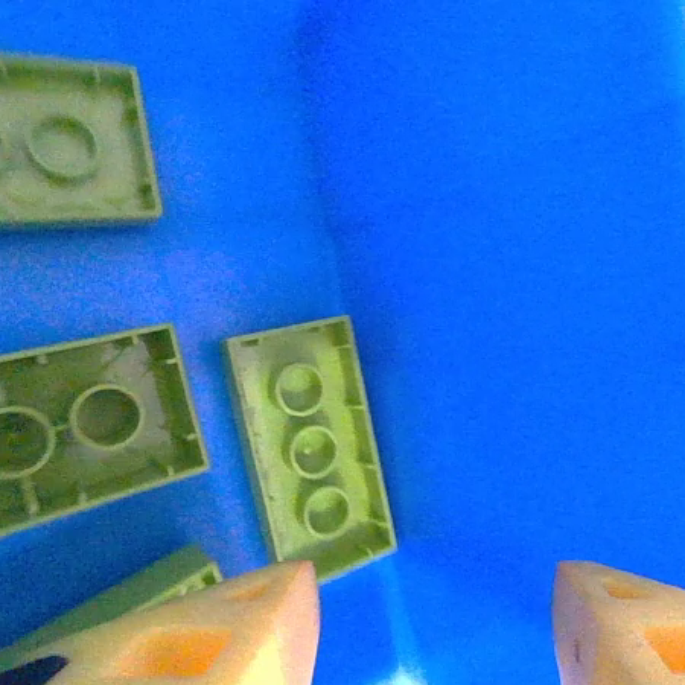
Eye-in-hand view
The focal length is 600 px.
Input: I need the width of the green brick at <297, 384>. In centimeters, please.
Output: 3 centimetres.
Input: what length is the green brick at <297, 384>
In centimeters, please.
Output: 6 centimetres.
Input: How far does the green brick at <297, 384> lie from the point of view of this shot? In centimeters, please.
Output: 15 centimetres.
